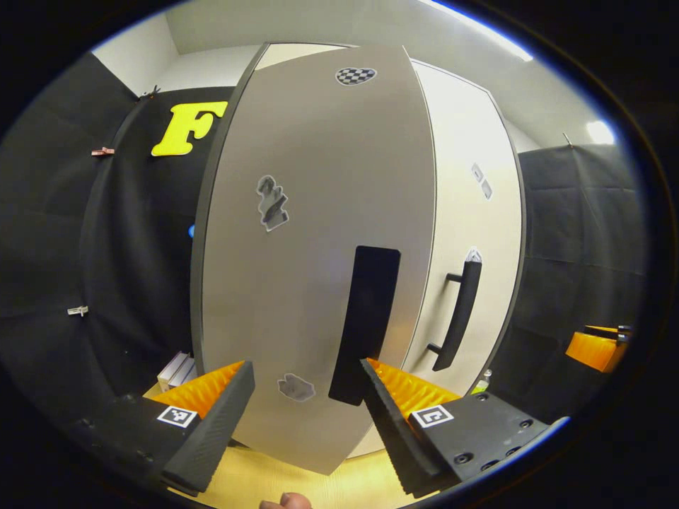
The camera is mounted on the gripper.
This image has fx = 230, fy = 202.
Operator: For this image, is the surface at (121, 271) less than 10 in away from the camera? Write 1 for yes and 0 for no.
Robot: 0
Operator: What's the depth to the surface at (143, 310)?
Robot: Depth: 61.2 cm.
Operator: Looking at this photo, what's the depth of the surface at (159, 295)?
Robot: Around 64.2 cm.
